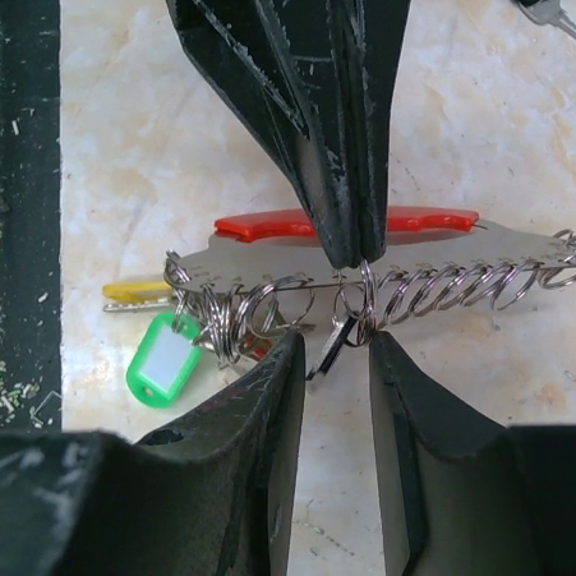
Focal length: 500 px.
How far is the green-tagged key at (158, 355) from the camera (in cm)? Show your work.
Actual span ≈ 2.1 cm
Opposite edges: (140, 346), (190, 371)
Span in pixels = √((190 − 140)² + (371 − 346)²) = 56 px
Distance from the camera = focal length × actual span ÷ span in pixels = 500 × 2.1 ÷ 56 = 18.8 cm
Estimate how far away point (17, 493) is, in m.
0.031
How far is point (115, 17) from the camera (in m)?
0.237
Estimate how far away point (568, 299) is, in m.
0.242
